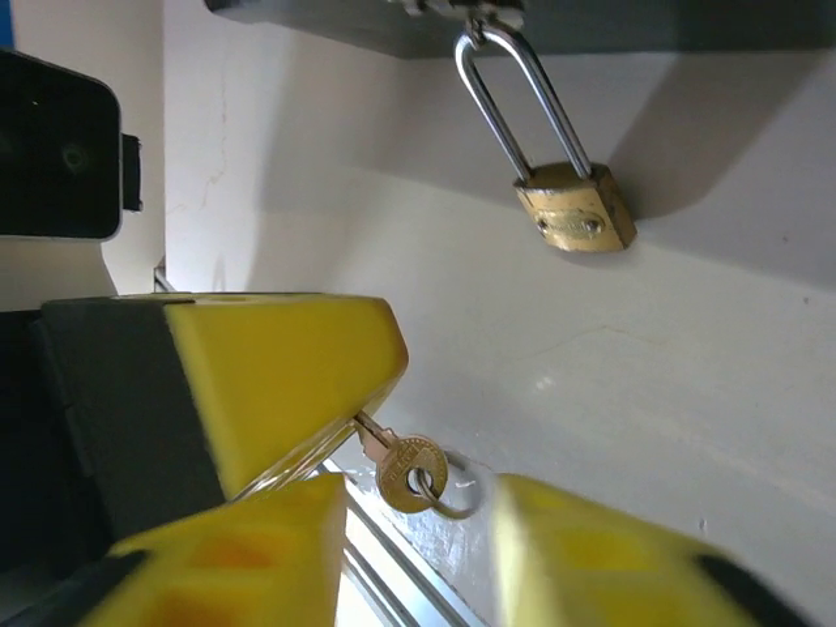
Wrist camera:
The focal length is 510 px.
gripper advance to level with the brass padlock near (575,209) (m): 0.07
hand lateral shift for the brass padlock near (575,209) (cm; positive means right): +4
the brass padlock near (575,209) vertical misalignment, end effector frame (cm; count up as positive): +3
